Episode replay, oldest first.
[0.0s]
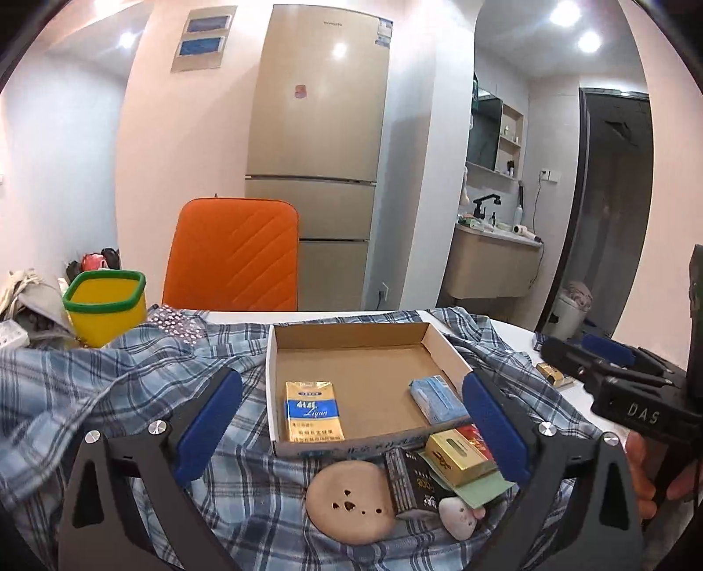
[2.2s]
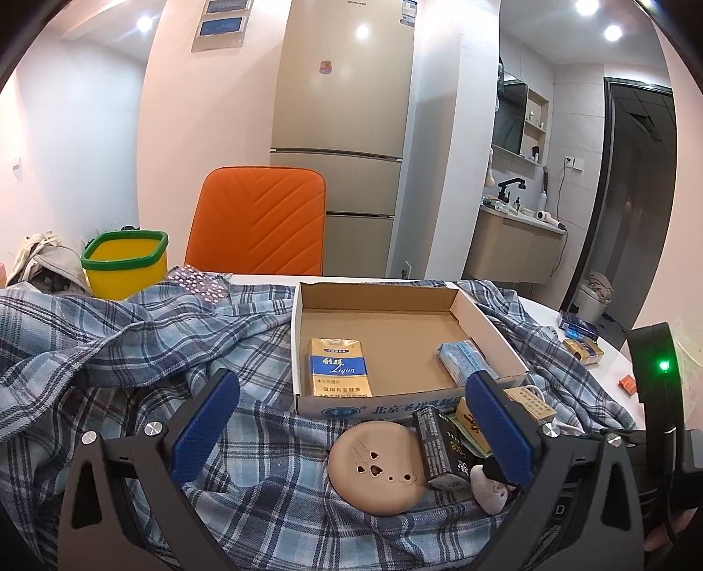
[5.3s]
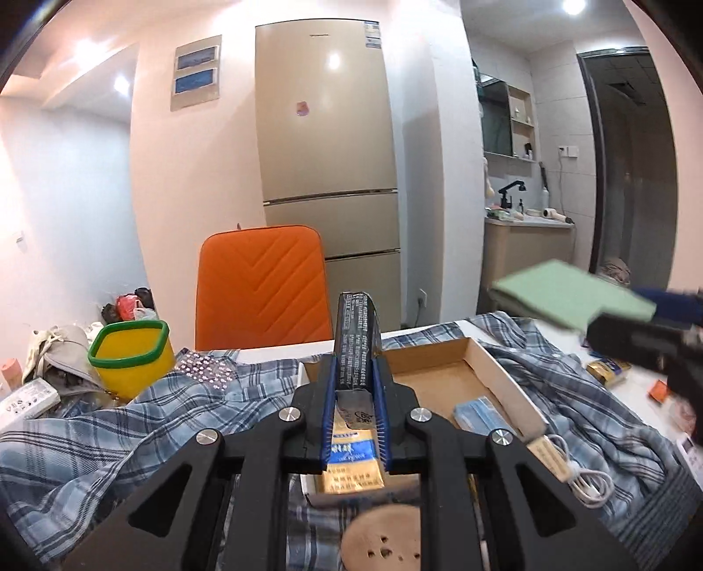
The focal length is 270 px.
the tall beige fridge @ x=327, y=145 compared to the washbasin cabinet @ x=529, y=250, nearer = the tall beige fridge
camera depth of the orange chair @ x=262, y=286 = 619 millimetres
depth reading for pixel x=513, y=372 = 314 millimetres
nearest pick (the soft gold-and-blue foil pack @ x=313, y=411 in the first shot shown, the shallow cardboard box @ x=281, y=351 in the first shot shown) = the soft gold-and-blue foil pack
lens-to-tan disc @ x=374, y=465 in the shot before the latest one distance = 168 millimetres
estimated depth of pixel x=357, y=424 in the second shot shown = 204 millimetres
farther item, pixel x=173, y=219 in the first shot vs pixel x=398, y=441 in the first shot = pixel x=173, y=219 in the first shot
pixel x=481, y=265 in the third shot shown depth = 1271 millimetres
